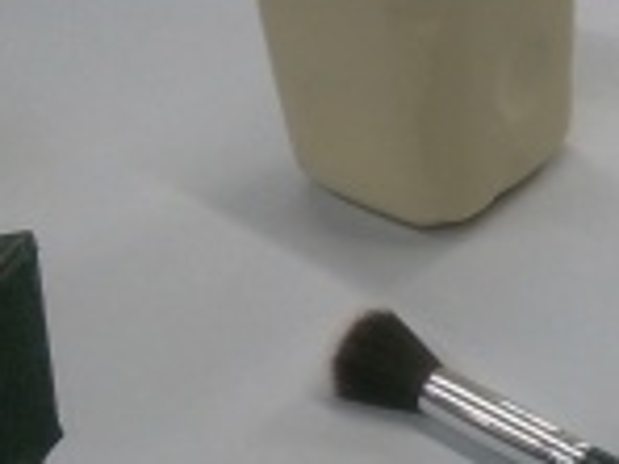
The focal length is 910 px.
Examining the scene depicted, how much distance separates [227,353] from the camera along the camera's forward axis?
0.890 ft

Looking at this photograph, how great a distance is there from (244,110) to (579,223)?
0.163 meters

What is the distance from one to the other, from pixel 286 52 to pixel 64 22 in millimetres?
270

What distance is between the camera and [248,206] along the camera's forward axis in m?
0.334

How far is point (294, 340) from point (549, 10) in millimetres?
127

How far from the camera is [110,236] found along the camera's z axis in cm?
33.5

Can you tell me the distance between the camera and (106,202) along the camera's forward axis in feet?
1.167

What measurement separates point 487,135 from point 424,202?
0.028 m

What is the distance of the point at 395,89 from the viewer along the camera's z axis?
26.7cm

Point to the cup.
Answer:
(420, 6)

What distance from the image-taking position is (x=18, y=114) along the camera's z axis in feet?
1.418

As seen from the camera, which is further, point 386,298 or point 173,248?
point 173,248

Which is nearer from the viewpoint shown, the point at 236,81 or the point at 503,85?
the point at 503,85

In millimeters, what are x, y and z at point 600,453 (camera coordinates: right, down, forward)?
(68, 51, 206)

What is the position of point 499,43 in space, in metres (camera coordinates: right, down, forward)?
(0.056, -0.055, 0.271)

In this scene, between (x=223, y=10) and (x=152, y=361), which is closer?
(x=152, y=361)

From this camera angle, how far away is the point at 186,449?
0.798 feet

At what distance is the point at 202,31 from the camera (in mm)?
477
